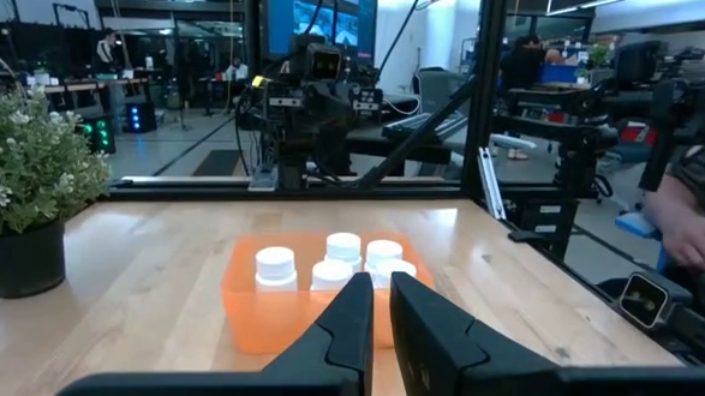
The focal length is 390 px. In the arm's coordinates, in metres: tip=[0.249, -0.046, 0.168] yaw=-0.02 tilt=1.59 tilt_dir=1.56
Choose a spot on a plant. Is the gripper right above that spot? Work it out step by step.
Plant: at (30, 175)
Spot straight below the gripper: below the picture
Offset right in the picture ≈ -0.296 m
Offset up in the picture ≈ 0.244 m
Picture right, in the arm's axes = (cos(yaw), sin(yaw)) = (cos(-0.02), sin(-0.02)) = (1.000, -0.020)
Picture up, in the arm's axes = (-sin(yaw), cos(yaw)) = (0.020, 1.000)
Move = offset right × picture right + offset up × picture up = -0.296 × (1.000, -0.020) + 0.244 × (0.020, 1.000) = (-0.291, 0.250) m
Goal = tip + move = (0.249, -0.046) + (-0.291, 0.250) = (-0.042, 0.204) m
Length of the move = √((-0.291)² + 0.250²) = 0.384 m
Lined up (within 0.02 m)? 0.384 ≥ 0.02, so no
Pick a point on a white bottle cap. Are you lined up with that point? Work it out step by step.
White bottle cap: at (342, 243)
Spot straight below the gripper: below the picture
Offset right in the picture ≈ -0.008 m
Offset up in the picture ≈ 0.266 m
Picture right, in the arm's axes = (cos(yaw), sin(yaw)) = (cos(-0.02), sin(-0.02)) = (1.000, -0.020)
Picture up, in the arm's axes = (-sin(yaw), cos(yaw)) = (0.020, 1.000)
Move = offset right × picture right + offset up × picture up = -0.008 × (1.000, -0.020) + 0.266 × (0.020, 1.000) = (-0.003, 0.266) m
Goal = tip + move = (0.249, -0.046) + (-0.003, 0.266) = (0.246, 0.220) m
Length of the move = √((-0.003)² + 0.266²) = 0.266 m
Lined up (within 0.02 m)? 0.266 ≥ 0.02, so no
